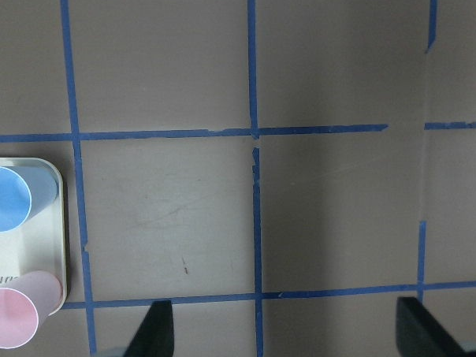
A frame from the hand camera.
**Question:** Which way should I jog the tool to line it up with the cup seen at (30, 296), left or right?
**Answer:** Left.

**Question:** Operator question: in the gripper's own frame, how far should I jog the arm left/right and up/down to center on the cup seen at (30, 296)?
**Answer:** Left by 28.1 centimetres, down by 11.7 centimetres.

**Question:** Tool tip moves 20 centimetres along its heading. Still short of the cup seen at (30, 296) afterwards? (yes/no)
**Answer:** Yes.

